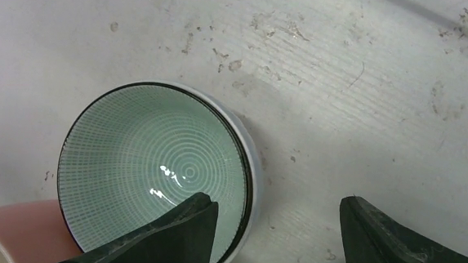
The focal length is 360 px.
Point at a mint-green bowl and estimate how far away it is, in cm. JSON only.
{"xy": [154, 166], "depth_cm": 24.4}
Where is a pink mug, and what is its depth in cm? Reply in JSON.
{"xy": [14, 227], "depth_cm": 19.5}
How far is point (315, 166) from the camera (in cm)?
23.9
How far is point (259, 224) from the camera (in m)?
0.250
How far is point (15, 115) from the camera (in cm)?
28.4
